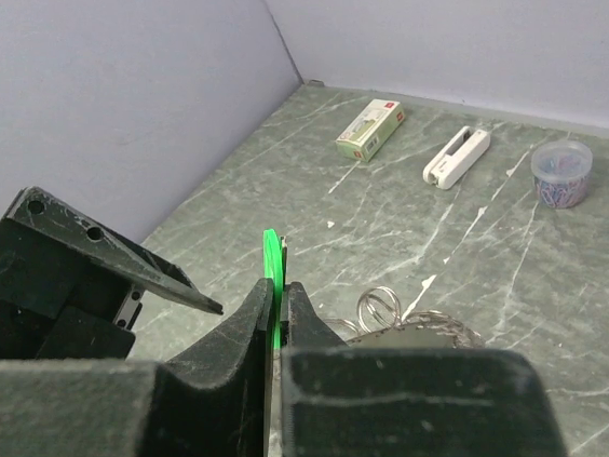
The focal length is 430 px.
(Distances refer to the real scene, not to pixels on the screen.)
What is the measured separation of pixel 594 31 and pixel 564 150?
0.453ft

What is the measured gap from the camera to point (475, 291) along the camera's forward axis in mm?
479

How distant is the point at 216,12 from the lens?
2.532 ft

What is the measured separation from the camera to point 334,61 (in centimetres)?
83.4

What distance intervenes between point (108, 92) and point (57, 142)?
114 mm

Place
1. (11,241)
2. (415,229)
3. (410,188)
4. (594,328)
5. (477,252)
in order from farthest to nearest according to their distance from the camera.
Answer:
(410,188) → (415,229) → (477,252) → (594,328) → (11,241)

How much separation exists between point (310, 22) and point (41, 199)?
69.3cm

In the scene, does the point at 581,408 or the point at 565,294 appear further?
the point at 565,294

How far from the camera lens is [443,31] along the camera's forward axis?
2.036 ft

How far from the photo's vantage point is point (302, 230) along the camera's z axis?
644 mm

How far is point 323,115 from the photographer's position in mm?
818

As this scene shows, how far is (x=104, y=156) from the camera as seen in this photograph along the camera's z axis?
717mm

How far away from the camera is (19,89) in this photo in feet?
1.993

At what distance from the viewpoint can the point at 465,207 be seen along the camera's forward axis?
0.554 metres

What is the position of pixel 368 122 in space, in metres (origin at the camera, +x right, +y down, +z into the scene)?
(0.103, -0.170, 0.687)

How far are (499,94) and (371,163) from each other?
213 mm

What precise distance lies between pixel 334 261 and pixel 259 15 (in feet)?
1.772

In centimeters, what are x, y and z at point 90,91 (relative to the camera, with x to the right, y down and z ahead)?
(-34.2, -21.9, 67.1)

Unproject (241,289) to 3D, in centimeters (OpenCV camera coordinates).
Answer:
(-9.2, 8.9, 62.0)

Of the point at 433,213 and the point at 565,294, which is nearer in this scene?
the point at 565,294

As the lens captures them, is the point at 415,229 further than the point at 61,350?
Yes

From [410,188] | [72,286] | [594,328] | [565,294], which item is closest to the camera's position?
[72,286]

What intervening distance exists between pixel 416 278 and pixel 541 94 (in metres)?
0.321
